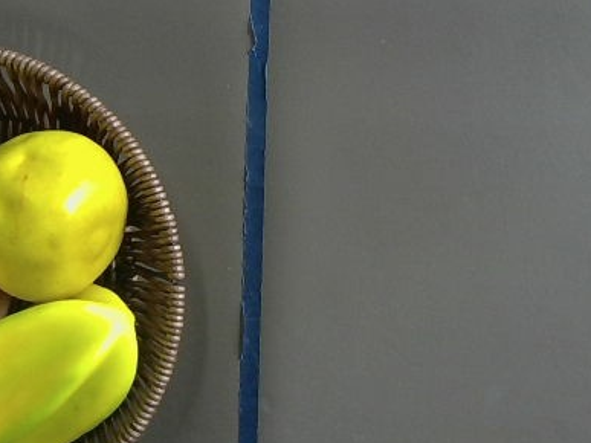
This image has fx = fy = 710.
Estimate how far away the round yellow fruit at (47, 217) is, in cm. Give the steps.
Physical size ≈ 7.3 cm
Endpoints: (20, 135), (73, 294)
Size in the image = sqrt((73 - 20)^2 + (294 - 135)^2) = 168 px
Depth = focal length * physical size / size in the image = 710 * 7.3 / 168 = 30.9 cm
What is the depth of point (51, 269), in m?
0.295
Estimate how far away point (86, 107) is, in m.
0.320
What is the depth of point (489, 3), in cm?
35.0
